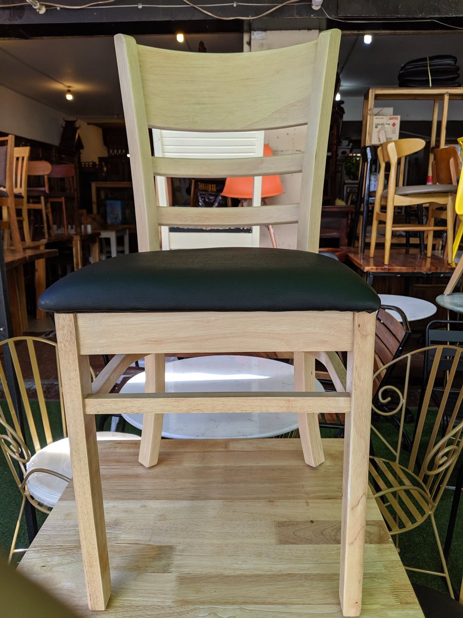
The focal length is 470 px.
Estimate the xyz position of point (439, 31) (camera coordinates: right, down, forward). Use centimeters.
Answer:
(140, -186, 318)

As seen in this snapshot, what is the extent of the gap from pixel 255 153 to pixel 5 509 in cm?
174

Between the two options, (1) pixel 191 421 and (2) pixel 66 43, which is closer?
(1) pixel 191 421

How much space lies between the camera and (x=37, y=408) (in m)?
2.55

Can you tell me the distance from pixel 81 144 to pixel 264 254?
10.2 meters

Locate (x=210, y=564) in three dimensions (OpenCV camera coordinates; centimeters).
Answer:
(-4, 44, 81)

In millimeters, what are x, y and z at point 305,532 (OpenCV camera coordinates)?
(137, 416, 881)

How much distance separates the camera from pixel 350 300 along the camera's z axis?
62 cm

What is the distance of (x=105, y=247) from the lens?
26.2 feet

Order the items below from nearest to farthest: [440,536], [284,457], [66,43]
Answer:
1. [284,457]
2. [440,536]
3. [66,43]

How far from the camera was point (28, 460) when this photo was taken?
1.25 m

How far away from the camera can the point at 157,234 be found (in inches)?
39.6

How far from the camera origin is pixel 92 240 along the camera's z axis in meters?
6.75

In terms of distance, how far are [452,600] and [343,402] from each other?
61 centimetres

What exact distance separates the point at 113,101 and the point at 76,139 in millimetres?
1622

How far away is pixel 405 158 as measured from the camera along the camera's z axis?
685 cm

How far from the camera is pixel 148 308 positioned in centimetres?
61

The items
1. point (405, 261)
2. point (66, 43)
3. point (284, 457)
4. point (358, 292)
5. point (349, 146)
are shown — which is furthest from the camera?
point (349, 146)

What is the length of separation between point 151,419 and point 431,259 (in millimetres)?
3025

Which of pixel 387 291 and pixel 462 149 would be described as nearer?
pixel 462 149

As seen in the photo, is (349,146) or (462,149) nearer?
(462,149)

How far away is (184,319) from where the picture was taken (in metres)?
0.64

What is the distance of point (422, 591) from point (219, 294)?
0.82 metres
